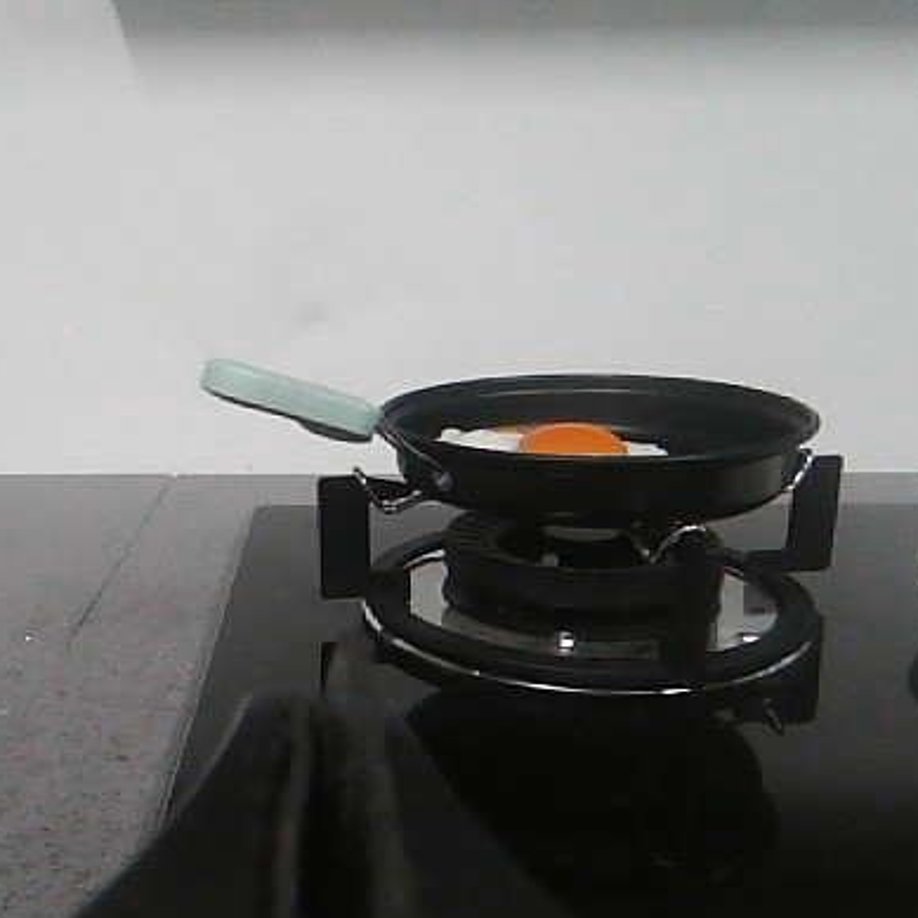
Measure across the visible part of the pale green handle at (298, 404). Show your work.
Actual size ≈ 6.3 cm
Opposite edges: (201, 375), (375, 427)
Apparent size = sqrt((375 - 201)^2 + (427 - 375)^2) = 182 px
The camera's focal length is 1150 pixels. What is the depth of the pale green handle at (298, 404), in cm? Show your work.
Distance = focal length * actual size / apparent size = 1150 * 6.3 / 182 = 39.8 cm
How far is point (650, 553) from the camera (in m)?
0.397
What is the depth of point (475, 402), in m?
0.518
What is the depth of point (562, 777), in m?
0.346
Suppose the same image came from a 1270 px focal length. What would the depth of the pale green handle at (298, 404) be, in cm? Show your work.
Distance = focal length * actual size / apparent size = 1270 * 6.3 / 182 = 44.0 cm
